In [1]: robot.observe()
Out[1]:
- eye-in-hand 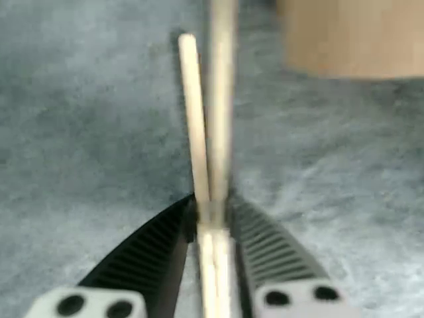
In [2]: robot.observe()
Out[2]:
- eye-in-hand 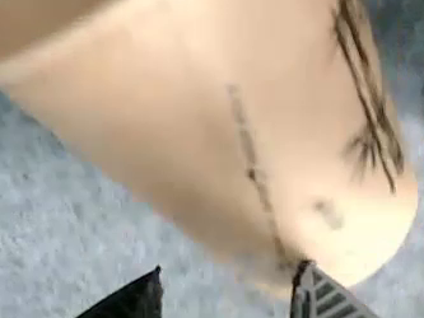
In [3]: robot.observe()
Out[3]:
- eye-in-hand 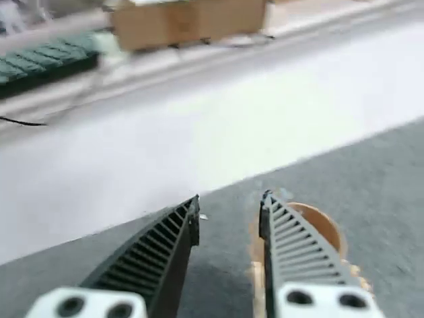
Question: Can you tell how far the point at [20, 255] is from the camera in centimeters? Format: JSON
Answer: {"estimate_cm": 50.9}

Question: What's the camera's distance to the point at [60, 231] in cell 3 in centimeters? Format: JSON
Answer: {"estimate_cm": 50.4}

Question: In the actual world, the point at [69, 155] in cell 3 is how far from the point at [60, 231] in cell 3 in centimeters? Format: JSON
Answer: {"estimate_cm": 15.7}

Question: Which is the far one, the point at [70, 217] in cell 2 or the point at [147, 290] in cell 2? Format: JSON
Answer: {"estimate": "point at [70, 217] in cell 2"}

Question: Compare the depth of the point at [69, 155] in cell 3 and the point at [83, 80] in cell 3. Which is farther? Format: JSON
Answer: {"estimate": "point at [69, 155] in cell 3"}

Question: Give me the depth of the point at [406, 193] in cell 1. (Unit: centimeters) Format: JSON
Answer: {"estimate_cm": 10.5}

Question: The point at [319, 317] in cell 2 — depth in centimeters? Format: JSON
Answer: {"estimate_cm": 10.9}

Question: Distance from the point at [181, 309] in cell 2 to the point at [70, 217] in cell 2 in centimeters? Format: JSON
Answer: {"estimate_cm": 5.0}

